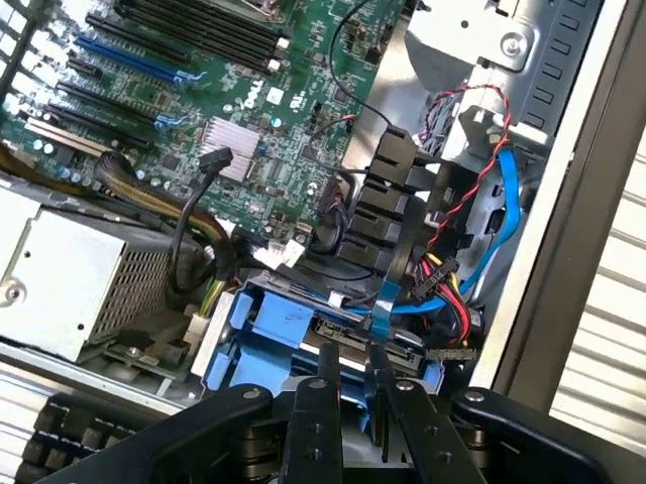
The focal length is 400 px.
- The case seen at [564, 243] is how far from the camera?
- 0.199 m.
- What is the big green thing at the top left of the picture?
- A computer motherboard
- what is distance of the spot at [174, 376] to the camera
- 0.212 m.
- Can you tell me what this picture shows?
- It shows the inside of an open desktop computer, with a green circuit board, cables, a metal box and blue plastic parts, and a black gripper reaching in from the bottom.
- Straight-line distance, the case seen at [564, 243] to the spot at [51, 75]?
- 0.407 m.
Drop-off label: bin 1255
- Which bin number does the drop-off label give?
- The label gives bin 1255.
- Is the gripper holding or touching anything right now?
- Its jaws are over the blue plastic part, but I can't tell for sure whether they are touching or gripping anything.
